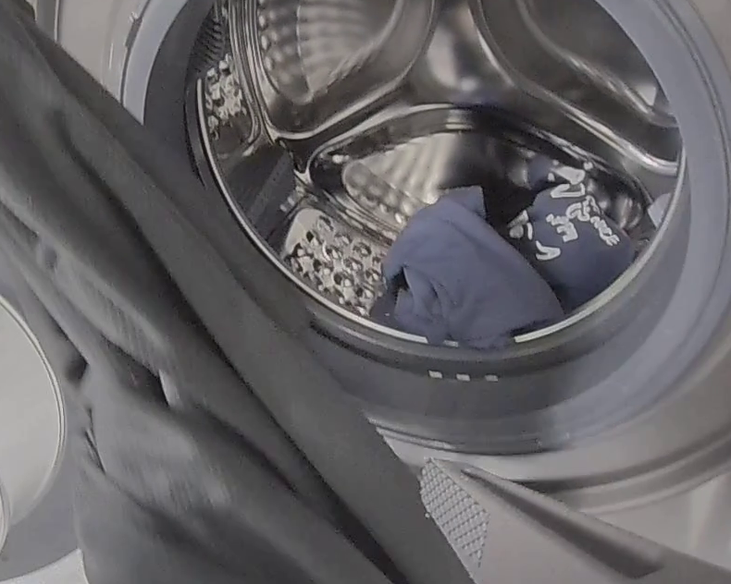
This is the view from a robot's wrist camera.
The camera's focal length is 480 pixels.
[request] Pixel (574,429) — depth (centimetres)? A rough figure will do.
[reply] about 28 centimetres
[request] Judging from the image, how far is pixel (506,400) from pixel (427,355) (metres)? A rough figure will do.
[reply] about 0.08 metres
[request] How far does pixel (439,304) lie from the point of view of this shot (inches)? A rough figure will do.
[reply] about 15 inches
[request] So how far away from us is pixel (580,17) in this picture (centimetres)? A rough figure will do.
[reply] about 39 centimetres
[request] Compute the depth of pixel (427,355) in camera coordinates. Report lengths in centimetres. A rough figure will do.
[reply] about 38 centimetres
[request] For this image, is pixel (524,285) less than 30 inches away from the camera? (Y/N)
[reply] Y
